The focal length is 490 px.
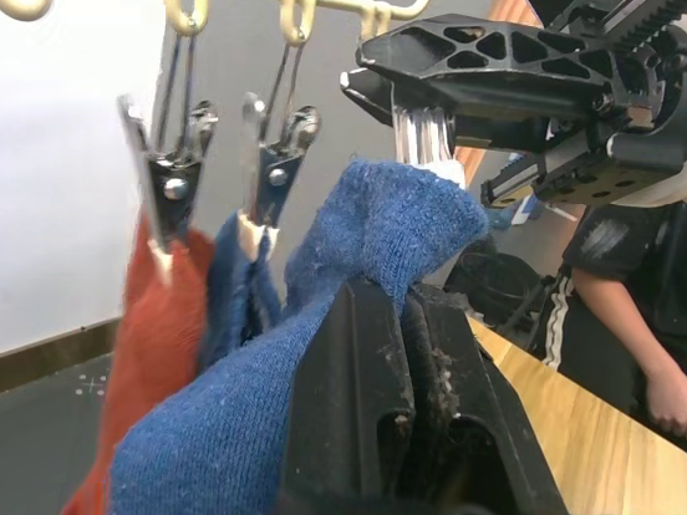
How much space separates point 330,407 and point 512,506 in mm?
25

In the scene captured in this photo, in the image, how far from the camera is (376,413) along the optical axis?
0.06 meters

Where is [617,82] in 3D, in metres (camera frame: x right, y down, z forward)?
(0.077, -0.049, 0.139)

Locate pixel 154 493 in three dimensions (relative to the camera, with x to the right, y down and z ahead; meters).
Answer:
(-0.032, 0.040, 0.082)

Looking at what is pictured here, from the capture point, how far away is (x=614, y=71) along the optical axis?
0.447 ft

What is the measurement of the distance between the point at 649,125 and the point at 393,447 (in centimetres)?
13.2

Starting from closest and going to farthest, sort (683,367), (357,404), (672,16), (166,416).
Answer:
1. (357,404)
2. (166,416)
3. (672,16)
4. (683,367)

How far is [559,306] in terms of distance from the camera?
3.002ft

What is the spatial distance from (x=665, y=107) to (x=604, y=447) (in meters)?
0.42

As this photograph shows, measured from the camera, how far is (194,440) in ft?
0.28

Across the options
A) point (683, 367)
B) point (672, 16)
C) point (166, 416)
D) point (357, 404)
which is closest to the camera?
point (357, 404)

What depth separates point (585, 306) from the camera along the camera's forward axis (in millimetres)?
898

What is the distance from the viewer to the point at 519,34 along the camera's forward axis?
12.6 centimetres

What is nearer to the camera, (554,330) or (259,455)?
(259,455)

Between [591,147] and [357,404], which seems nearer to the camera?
[357,404]

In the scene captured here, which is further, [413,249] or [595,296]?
[595,296]

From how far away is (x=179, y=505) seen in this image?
82mm

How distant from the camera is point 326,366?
7.2cm

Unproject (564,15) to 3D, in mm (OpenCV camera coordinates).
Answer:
(66, -73, 147)

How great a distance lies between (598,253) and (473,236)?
0.89 m

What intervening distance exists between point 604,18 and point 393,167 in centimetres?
8.8

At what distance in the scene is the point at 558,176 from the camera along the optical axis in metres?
0.16

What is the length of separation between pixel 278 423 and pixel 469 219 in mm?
55
